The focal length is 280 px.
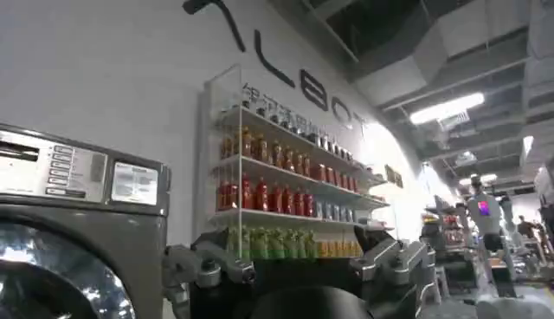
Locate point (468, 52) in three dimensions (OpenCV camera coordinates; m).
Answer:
(2.201, -1.286, 3.224)

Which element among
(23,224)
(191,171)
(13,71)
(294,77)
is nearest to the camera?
(23,224)

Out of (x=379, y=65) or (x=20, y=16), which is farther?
(x=379, y=65)

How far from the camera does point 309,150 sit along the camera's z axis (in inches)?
81.48

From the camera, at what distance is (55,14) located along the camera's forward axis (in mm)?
1259

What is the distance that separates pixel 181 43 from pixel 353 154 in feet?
7.017

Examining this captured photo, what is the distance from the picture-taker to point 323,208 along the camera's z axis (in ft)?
7.247

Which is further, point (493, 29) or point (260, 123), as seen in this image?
point (493, 29)

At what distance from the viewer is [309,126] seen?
259.9cm

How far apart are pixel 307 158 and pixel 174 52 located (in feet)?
3.634

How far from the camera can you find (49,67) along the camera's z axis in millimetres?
1194

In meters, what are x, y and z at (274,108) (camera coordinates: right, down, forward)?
(-0.030, -0.444, 2.284)

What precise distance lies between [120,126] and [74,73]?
295 mm

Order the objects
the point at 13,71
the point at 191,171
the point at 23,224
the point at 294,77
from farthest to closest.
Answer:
the point at 294,77 > the point at 191,171 > the point at 13,71 > the point at 23,224

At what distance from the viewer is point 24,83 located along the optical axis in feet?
3.665

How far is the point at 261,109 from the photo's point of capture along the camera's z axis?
1722 mm

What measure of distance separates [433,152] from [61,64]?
5.281 meters

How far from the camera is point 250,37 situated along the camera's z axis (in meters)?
2.272

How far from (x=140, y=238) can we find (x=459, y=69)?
384.1 centimetres

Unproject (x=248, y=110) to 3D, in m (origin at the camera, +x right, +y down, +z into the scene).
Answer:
(-0.170, -0.295, 1.569)

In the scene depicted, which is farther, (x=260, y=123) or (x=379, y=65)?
(x=379, y=65)

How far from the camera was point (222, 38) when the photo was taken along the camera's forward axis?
203.1 centimetres

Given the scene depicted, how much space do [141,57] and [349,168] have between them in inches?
71.30
